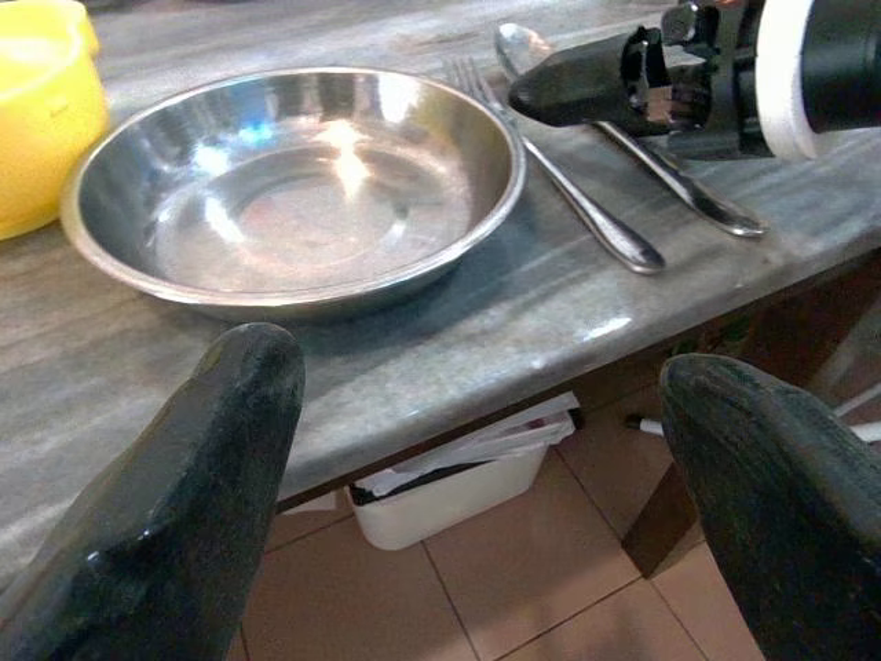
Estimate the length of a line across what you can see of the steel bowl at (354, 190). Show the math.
Real size ≈ 15.7 cm
Endpoints: (63, 206), (523, 182)
Size in the image = √((523 - 63)² + (206 - 182)²) = 461 px
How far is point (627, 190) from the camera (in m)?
0.248
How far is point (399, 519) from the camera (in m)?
0.764
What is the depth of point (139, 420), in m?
0.169
